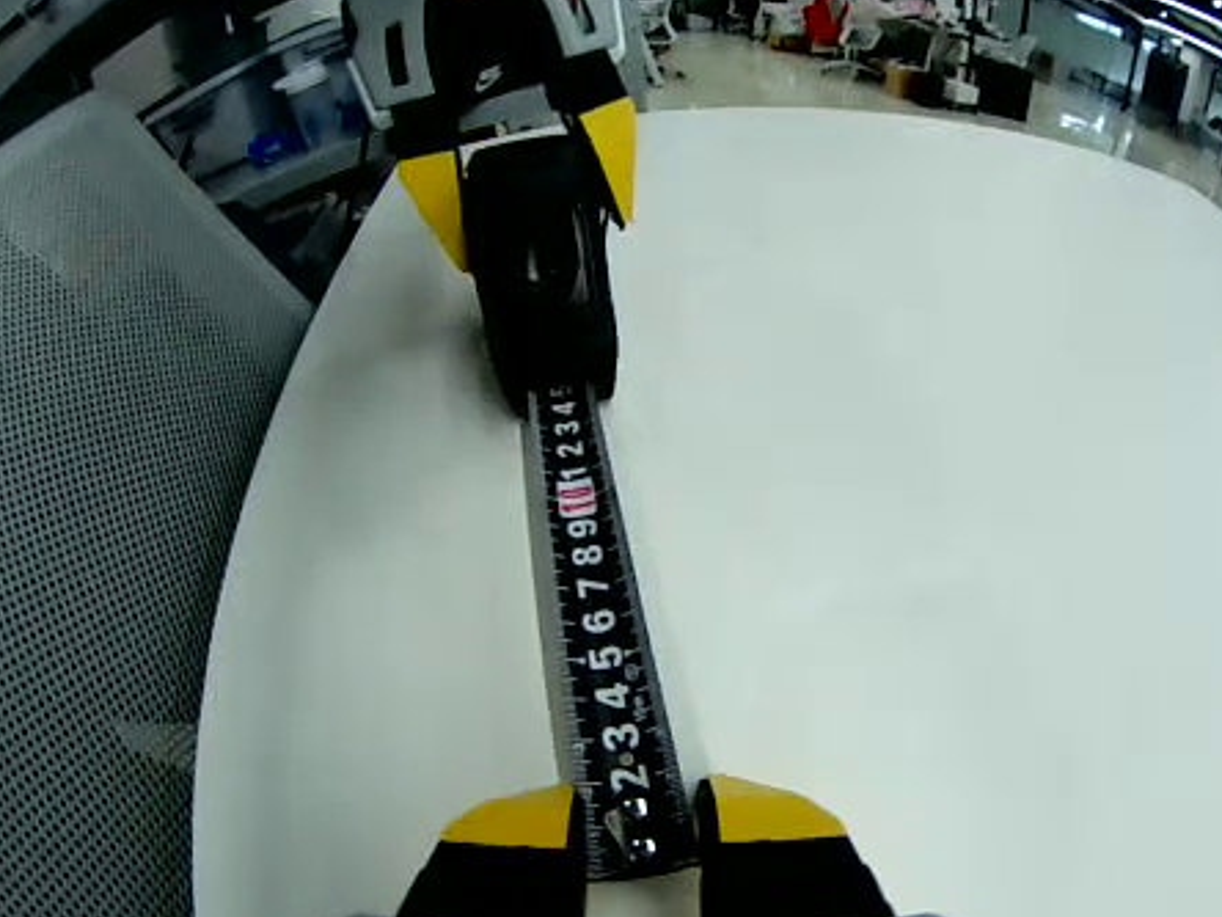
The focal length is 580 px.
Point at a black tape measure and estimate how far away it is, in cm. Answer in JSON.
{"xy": [623, 764], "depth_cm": 11.6}
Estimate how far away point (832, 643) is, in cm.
14.7
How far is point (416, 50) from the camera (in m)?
0.140
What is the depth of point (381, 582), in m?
0.167
